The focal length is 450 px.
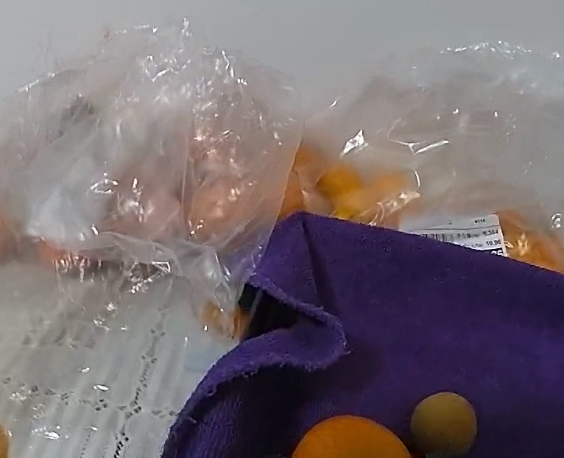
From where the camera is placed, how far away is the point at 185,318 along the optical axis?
0.196 m

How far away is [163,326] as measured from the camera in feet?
0.626

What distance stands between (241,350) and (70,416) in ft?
0.258

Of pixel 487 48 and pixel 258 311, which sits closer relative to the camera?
pixel 258 311

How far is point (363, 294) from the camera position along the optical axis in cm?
20.1

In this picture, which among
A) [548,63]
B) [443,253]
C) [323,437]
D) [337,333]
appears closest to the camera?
[323,437]

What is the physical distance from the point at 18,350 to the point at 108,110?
11.7cm

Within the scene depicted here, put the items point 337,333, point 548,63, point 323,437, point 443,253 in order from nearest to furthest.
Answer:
point 323,437, point 337,333, point 443,253, point 548,63

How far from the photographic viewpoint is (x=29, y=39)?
0.954 feet

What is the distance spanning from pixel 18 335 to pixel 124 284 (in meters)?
0.058

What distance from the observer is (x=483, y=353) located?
188 millimetres

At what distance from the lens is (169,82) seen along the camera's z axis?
21.6cm

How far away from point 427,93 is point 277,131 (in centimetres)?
9.5

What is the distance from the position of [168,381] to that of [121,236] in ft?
0.225

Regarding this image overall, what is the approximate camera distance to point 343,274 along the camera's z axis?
20.3 cm

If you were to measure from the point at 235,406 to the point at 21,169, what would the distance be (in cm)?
16.7

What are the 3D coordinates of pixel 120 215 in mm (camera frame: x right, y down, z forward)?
(-73, -9, 197)

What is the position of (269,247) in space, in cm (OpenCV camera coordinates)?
(-0.5, 0.7, 18.7)

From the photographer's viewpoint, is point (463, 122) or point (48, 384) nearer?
point (48, 384)

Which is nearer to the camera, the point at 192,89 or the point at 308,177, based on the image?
the point at 192,89

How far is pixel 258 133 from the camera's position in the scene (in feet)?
0.731

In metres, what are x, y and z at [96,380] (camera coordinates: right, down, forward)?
(-0.076, 0.055, 0.163)

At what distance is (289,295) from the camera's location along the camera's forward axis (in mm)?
162
